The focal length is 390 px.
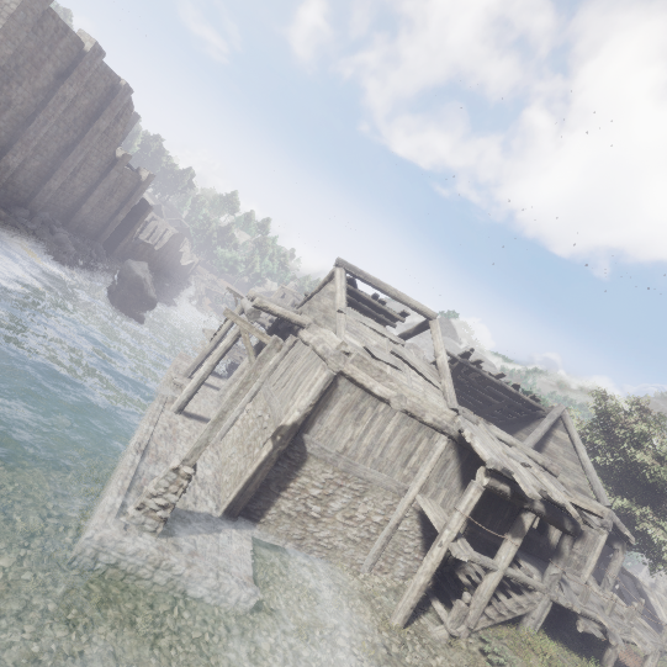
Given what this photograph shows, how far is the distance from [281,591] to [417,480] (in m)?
5.29

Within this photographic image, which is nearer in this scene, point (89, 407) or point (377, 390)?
point (377, 390)

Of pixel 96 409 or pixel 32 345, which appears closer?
pixel 96 409

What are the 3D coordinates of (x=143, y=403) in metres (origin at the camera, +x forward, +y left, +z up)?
(17.18, 7.98, -2.97)

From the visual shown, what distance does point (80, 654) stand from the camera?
659cm

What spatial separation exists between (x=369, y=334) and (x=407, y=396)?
2.44 m

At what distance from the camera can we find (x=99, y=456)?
11.7 metres

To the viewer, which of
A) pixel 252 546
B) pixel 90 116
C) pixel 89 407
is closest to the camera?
pixel 252 546

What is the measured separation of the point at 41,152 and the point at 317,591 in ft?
110

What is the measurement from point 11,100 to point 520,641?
3699cm

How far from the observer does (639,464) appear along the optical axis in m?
20.2

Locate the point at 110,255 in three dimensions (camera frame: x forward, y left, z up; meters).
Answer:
(45.21, 24.83, 8.70)

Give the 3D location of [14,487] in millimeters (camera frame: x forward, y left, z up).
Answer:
(9073, 6967, -3375)

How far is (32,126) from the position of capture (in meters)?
26.6

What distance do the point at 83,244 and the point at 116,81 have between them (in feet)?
48.7

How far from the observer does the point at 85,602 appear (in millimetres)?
7478

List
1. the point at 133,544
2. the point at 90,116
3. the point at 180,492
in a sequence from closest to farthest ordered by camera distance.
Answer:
1. the point at 133,544
2. the point at 180,492
3. the point at 90,116

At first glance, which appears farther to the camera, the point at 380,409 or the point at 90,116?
the point at 90,116

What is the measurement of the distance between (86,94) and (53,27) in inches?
201

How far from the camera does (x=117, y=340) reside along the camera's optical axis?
23.7 m

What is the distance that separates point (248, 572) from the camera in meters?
9.97

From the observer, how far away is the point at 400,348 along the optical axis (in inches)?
551

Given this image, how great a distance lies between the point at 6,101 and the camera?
24.6 m
